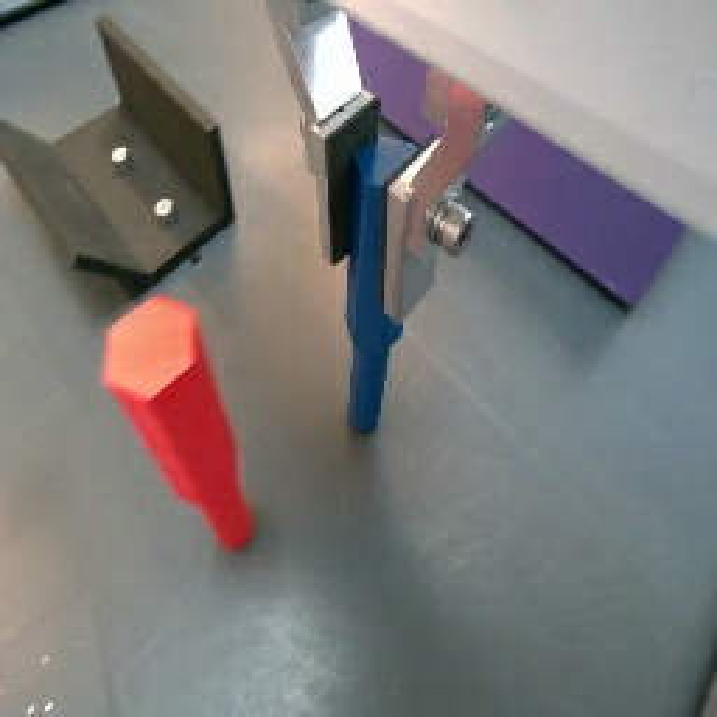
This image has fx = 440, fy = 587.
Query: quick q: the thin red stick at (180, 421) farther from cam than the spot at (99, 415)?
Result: Nope.
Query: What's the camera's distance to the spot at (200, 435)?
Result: About 116 millimeters.
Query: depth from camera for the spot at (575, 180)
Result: About 224 millimeters.
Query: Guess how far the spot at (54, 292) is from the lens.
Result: About 234 millimeters.
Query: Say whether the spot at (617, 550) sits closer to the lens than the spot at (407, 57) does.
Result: Yep.
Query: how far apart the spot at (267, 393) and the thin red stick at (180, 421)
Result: About 104 millimeters.
